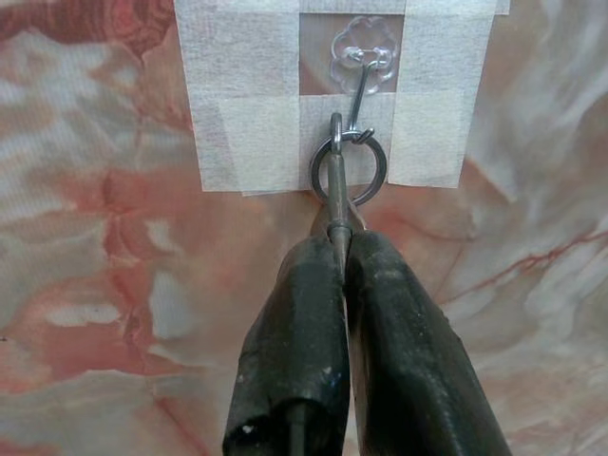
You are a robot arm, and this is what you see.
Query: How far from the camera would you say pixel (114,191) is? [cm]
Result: 12.0 centimeters
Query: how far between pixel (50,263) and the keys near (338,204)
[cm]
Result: 9.8 centimeters
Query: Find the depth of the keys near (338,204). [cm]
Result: 12.2 centimeters
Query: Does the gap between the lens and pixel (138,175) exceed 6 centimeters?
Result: yes
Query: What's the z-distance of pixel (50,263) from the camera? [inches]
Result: 5.0 inches
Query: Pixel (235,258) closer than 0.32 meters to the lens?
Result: yes
